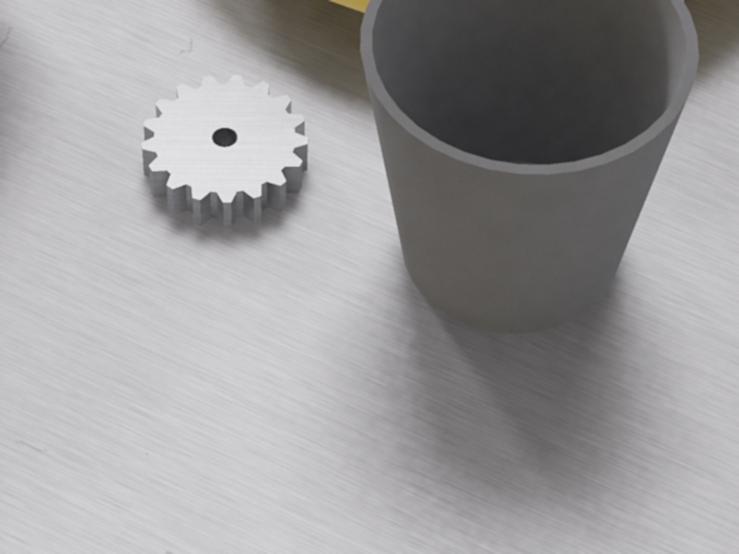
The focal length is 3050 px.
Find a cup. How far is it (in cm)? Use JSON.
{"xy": [523, 112], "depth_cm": 84.4}
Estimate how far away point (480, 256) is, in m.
0.790
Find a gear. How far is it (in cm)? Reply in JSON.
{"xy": [224, 150], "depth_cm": 84.6}
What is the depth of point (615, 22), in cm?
81.0
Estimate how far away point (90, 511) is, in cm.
78.7
